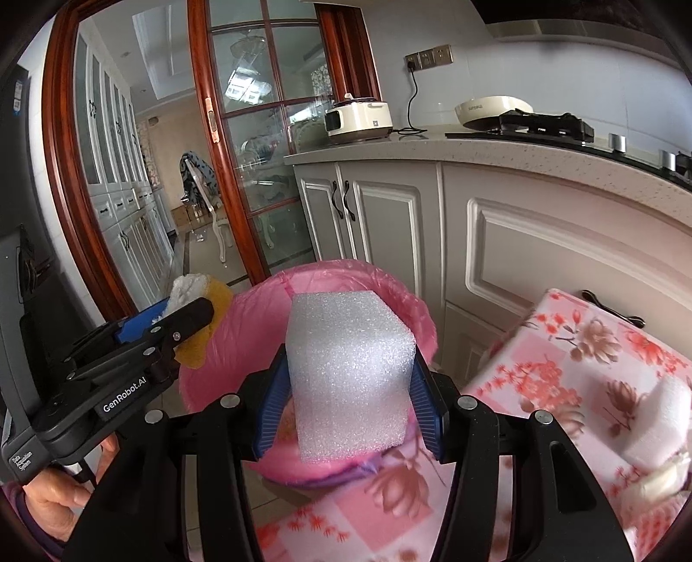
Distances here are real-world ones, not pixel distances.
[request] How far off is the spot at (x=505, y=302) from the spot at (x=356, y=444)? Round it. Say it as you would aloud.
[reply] Forty-six centimetres
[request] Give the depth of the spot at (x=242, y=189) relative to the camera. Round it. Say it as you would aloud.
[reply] One hundred eleven centimetres
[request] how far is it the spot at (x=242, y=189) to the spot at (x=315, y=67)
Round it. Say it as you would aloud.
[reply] Seventy-six centimetres
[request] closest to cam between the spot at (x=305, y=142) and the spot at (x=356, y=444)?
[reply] The spot at (x=356, y=444)
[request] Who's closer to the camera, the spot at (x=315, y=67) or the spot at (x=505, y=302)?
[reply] The spot at (x=505, y=302)
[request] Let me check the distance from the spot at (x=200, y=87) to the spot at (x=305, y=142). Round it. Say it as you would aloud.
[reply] Sixty-two centimetres
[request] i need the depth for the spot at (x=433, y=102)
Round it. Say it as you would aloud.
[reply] Ninety-two centimetres
